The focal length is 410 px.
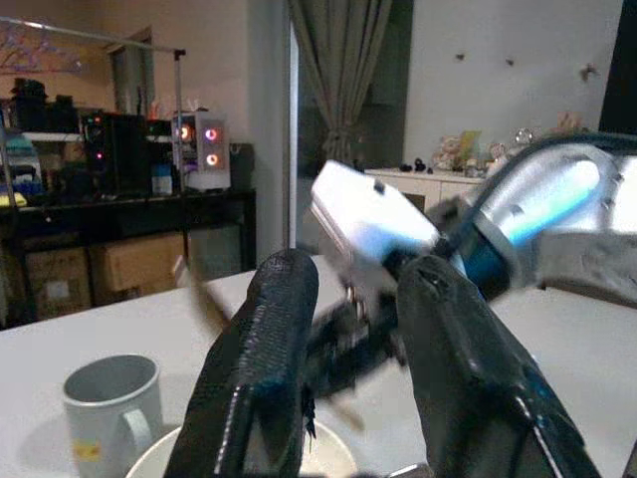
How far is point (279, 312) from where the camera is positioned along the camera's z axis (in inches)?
2.70

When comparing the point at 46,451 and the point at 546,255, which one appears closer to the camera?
the point at 546,255

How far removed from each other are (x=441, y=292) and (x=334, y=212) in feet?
0.26

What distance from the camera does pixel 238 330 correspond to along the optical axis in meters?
0.07

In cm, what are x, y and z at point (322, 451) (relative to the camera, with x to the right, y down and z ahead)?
(0.1, 16.6, 32.0)

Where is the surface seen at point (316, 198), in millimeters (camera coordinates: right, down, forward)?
(-2, -17, 164)

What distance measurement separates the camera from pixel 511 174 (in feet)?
0.68

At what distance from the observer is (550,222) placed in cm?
19.7

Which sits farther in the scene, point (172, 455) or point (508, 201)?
point (508, 201)

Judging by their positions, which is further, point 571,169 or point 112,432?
point 112,432

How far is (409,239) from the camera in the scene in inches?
6.04

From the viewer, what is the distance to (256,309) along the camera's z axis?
6.9 centimetres

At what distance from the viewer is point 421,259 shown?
0.289ft

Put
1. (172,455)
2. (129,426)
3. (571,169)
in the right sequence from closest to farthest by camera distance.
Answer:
(172,455), (571,169), (129,426)

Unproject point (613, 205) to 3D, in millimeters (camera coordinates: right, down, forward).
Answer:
(137, -17, 188)

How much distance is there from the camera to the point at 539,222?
198 mm

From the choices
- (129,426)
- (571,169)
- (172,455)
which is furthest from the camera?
(129,426)

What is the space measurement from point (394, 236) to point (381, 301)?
2.8 centimetres

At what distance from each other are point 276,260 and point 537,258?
0.17m

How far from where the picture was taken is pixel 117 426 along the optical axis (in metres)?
0.33

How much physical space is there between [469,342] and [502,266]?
0.15m

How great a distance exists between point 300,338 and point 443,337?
24mm

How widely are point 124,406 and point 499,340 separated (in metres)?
0.35
